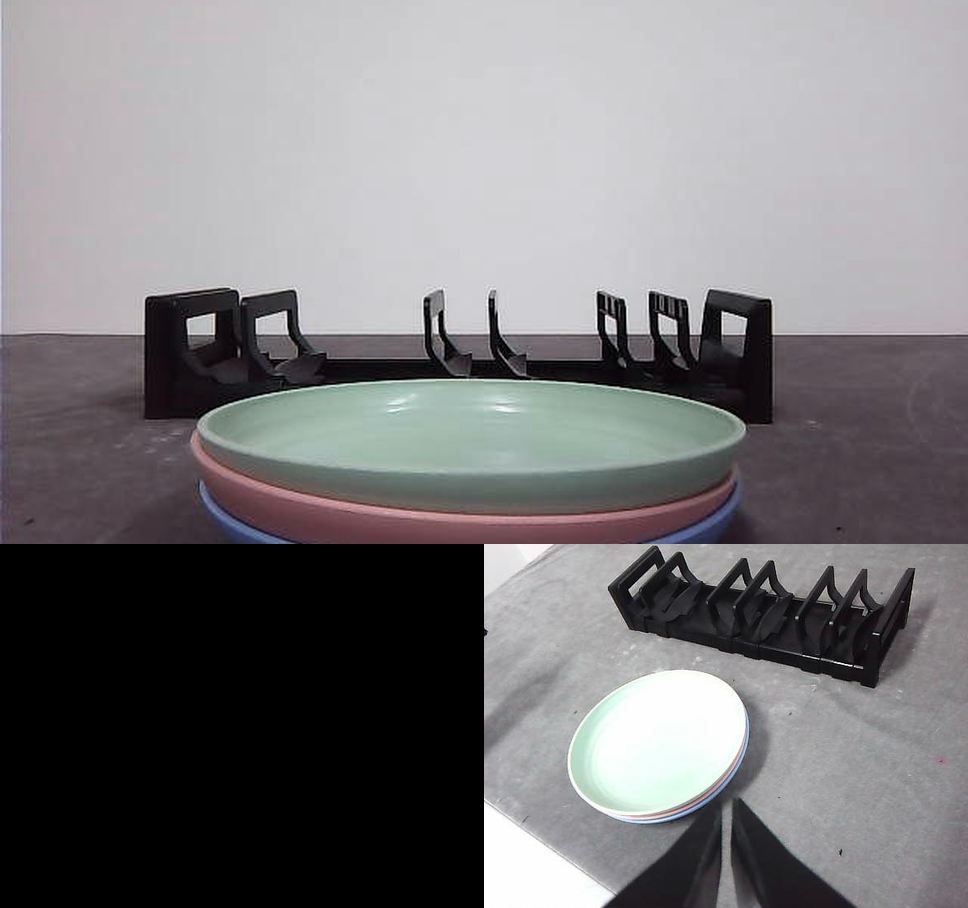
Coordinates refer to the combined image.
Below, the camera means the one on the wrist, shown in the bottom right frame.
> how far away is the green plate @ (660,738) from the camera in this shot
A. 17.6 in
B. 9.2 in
A
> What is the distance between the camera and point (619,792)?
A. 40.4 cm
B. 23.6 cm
A
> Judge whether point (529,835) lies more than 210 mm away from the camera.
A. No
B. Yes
B
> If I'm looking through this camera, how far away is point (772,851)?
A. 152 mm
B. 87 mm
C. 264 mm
B
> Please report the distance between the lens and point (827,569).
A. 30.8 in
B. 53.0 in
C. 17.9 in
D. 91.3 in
C
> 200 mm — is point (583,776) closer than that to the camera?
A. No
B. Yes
A
